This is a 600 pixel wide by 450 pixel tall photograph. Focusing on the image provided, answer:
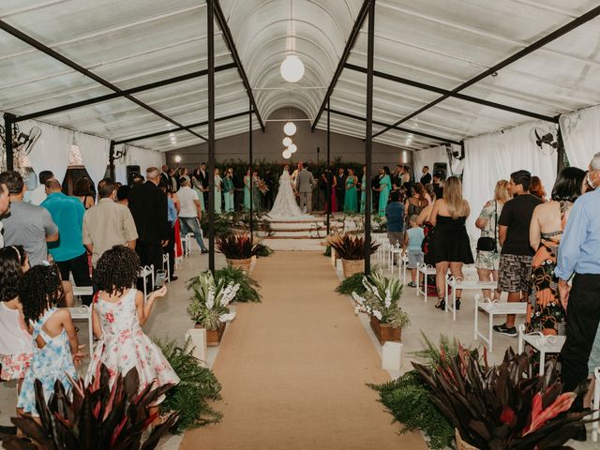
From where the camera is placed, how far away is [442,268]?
6.70 meters

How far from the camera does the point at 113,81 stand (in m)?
10.1

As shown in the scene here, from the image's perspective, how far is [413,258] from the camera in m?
8.08

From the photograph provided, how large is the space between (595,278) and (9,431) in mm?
3562

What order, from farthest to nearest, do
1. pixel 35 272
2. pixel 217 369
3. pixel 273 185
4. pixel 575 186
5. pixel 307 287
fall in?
pixel 273 185
pixel 307 287
pixel 217 369
pixel 575 186
pixel 35 272

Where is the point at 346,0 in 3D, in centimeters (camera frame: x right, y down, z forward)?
(71, -341, 851)

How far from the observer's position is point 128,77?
1010cm

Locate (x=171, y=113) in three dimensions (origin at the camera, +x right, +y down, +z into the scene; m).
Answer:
(-3.43, -2.96, 14.91)

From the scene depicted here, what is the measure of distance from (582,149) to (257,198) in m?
12.0

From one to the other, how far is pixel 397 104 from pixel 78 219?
9.55 meters

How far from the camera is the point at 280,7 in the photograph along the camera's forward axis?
10.7 m

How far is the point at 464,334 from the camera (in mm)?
5746

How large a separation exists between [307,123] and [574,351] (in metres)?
22.3

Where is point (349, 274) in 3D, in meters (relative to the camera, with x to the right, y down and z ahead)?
(0.78, 0.78, 8.82)

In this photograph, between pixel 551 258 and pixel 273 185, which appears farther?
pixel 273 185

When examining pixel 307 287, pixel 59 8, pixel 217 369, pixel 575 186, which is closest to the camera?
pixel 575 186

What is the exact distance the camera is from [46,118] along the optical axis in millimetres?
10750

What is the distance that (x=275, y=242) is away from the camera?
13.7 meters

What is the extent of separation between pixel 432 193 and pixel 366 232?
1.52 m

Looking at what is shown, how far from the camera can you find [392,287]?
18.4 feet

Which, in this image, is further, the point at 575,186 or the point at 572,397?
the point at 575,186

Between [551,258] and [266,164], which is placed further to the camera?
[266,164]

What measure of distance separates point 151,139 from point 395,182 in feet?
26.7
